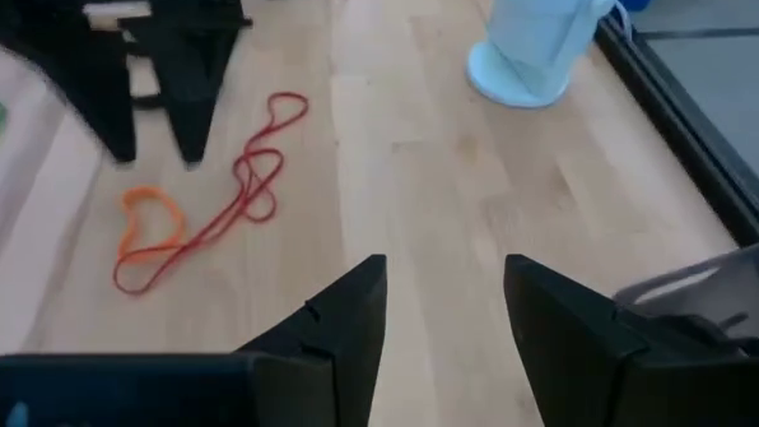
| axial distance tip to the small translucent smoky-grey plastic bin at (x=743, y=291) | 11.8 cm |
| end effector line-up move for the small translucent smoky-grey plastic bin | Right by 19.6 cm, then down by 8.4 cm |
